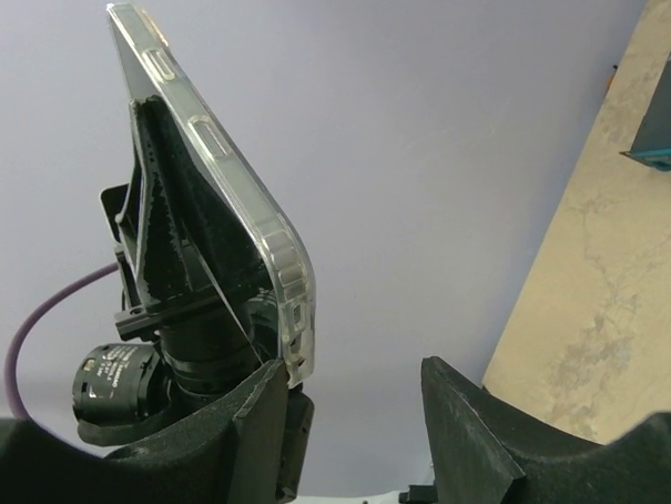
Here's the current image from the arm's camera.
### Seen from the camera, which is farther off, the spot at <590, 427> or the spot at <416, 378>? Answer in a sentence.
Of the spot at <590, 427> and the spot at <416, 378>, the one farther from the camera is the spot at <416, 378>.

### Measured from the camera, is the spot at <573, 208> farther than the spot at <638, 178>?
yes

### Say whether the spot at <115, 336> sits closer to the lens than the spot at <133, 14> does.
no

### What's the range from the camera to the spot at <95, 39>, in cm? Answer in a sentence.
The camera sees the spot at <95, 39> at a depth of 62.3 cm.

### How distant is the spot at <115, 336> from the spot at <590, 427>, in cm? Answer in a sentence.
The direct distance between the spot at <590, 427> and the spot at <115, 336> works out to 61.6 cm.

